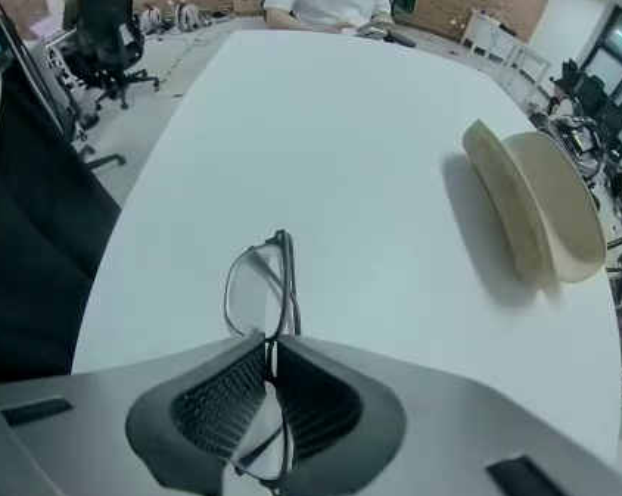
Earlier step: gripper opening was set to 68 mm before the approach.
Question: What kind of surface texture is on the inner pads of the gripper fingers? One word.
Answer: Textured

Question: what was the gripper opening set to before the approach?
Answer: 68 mm

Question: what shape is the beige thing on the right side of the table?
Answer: It's curved and trough-like, with a hollow between two raised sides.

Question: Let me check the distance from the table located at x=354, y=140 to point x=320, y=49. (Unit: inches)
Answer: approx. 10.0 inches

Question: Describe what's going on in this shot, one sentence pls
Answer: A gripper is closed around a pair of glasses on a white table, with a beige curved object off to the right and a person seated at the far end.

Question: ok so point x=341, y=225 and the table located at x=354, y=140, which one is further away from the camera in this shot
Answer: the table located at x=354, y=140

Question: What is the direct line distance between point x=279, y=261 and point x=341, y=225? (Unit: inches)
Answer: approx. 2.1 inches

